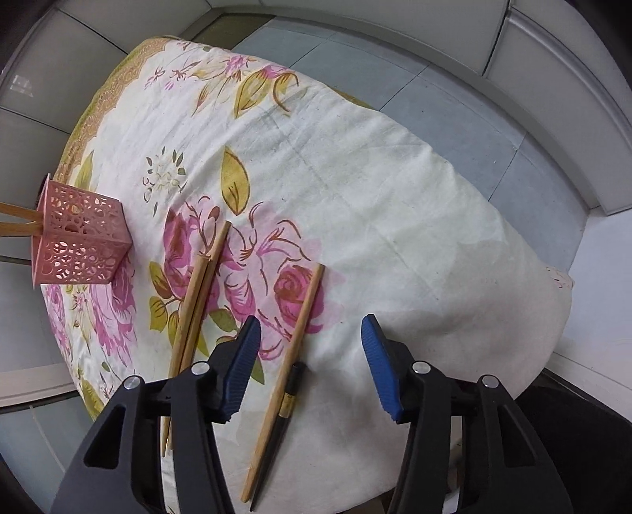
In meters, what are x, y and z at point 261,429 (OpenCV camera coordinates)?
(-0.035, 0.117, 0.139)

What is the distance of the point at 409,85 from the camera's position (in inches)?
16.58

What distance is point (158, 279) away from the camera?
0.566 ft

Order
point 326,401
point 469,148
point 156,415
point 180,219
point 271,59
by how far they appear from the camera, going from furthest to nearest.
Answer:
point 271,59 → point 469,148 → point 180,219 → point 326,401 → point 156,415

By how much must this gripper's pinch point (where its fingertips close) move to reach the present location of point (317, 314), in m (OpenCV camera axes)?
(0.002, -0.007, 0.007)

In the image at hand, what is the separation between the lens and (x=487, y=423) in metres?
0.046

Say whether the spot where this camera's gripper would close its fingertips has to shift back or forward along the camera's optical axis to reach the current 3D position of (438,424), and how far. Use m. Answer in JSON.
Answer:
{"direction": "back", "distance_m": 0.079}

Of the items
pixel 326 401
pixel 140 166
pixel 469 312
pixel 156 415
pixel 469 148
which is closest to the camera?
pixel 156 415

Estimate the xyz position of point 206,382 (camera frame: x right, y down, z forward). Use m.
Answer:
(-0.036, 0.042, 0.071)

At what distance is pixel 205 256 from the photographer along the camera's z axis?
15.3cm

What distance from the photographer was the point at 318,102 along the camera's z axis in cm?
14.2

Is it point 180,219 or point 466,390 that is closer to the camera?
point 466,390

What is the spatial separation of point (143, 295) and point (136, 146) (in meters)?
0.171

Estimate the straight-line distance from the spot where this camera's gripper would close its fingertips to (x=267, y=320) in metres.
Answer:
0.032

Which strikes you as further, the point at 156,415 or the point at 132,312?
the point at 132,312

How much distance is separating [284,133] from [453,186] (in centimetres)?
11.1

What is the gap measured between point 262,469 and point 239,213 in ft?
0.641

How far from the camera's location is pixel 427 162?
4.79 inches

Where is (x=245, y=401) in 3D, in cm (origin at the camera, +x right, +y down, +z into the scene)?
(-4.7, 9.8, 14.7)

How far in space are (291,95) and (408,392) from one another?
0.188 m

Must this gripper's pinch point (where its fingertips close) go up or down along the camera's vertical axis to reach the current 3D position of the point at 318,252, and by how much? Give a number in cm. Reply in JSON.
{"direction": "up", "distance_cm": 4.1}

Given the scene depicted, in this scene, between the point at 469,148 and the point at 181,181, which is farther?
the point at 469,148

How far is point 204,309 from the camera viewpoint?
0.159 m

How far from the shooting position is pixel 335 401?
0.425ft

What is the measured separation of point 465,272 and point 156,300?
0.223 metres

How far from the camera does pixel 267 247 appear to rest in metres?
0.147

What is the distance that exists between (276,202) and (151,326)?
0.154 m
